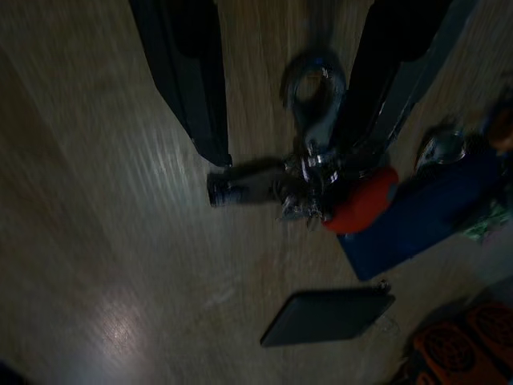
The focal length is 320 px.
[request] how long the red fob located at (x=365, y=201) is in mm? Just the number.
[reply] 44
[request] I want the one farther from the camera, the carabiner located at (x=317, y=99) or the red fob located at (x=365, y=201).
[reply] red fob
